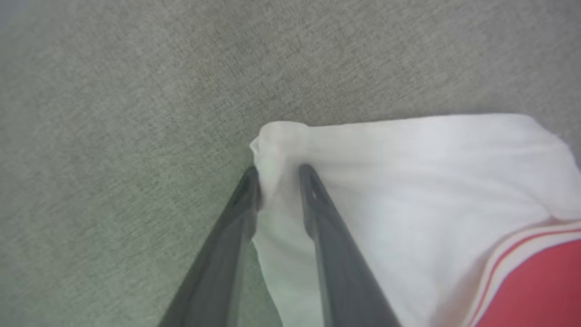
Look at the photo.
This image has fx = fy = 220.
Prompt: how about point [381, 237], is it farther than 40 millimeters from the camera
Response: Yes.

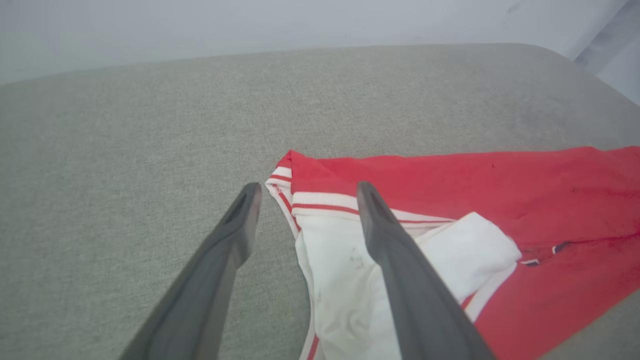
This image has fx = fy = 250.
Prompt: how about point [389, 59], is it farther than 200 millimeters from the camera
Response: Yes.

